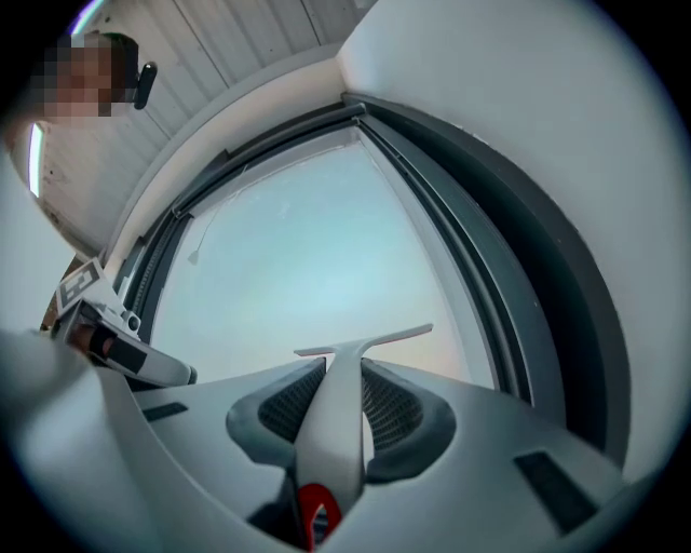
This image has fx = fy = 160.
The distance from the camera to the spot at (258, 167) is 43.7 cm.
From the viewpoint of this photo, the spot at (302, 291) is 23.5 cm away.
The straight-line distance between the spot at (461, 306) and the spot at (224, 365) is 30.9 cm.
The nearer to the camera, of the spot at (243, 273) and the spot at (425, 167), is the spot at (425, 167).
